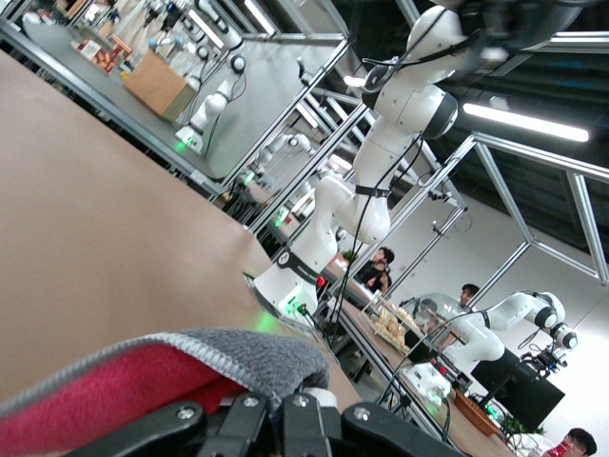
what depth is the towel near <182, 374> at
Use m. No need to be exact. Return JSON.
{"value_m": 0.15}
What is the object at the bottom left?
a red and grey cloth
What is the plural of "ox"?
oxen
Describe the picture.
A tilted view of a workshop with several white robot arms on tables, metal frames, a few people in the background, and a gripper near a red and grey cloth.
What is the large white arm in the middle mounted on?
the edge of a brown table
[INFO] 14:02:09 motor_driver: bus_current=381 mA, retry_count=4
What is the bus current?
381 mA
